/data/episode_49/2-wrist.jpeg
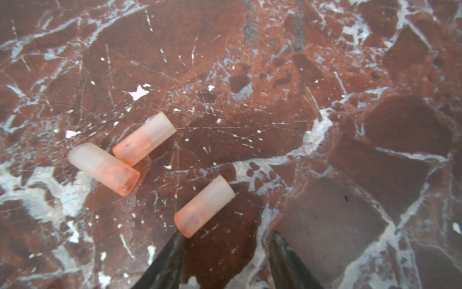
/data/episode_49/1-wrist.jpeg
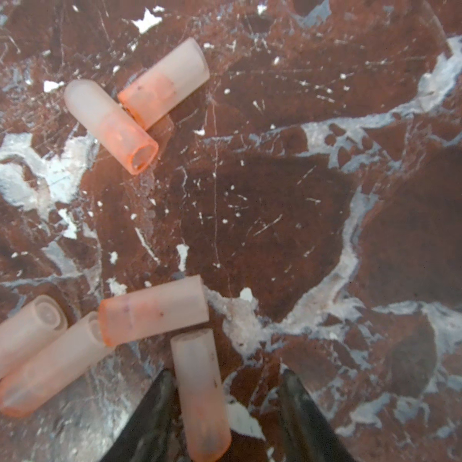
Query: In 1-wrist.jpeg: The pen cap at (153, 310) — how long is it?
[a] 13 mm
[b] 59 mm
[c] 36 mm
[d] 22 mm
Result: c
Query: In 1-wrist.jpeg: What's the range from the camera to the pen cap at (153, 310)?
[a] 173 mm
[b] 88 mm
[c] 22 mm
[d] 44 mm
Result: b
